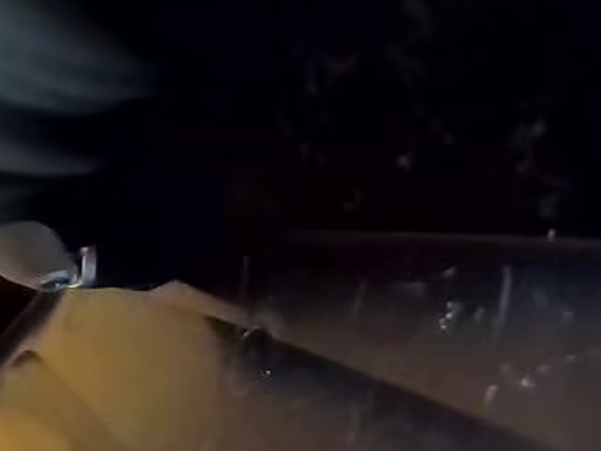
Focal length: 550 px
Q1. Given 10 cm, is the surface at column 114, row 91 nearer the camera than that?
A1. Yes.

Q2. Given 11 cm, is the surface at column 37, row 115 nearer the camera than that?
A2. Yes.

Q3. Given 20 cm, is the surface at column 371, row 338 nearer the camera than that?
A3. Yes.

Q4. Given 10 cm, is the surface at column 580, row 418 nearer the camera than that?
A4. Yes.

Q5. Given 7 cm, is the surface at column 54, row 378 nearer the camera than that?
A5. No.

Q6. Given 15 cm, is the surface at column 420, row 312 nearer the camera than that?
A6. Yes.

